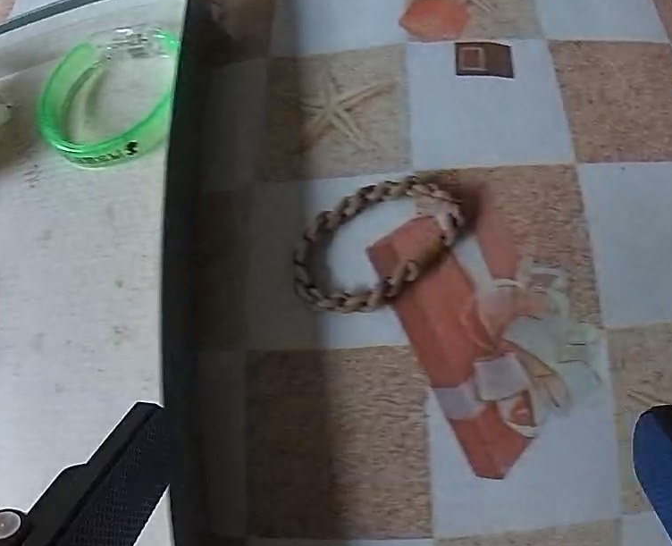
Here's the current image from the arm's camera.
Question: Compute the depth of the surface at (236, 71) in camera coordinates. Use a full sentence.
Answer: By my estimate, the surface at (236, 71) is 237 mm from the camera.

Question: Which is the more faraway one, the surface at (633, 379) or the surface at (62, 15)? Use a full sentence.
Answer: In this photo, of the surface at (633, 379) and the surface at (62, 15), the more distant one is the surface at (62, 15).

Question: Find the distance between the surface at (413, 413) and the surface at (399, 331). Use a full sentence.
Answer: The real-world distance between the surface at (413, 413) and the surface at (399, 331) is approximately 28 mm.

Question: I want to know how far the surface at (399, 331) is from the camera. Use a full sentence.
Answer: From the lens, the surface at (399, 331) is about 187 mm away.

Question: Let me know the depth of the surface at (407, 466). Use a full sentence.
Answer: The surface at (407, 466) lies at roughly 173 mm from the camera.

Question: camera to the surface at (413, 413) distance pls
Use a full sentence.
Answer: In camera coordinates, the surface at (413, 413) has a depth of 178 mm.

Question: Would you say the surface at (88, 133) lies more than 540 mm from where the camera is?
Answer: no

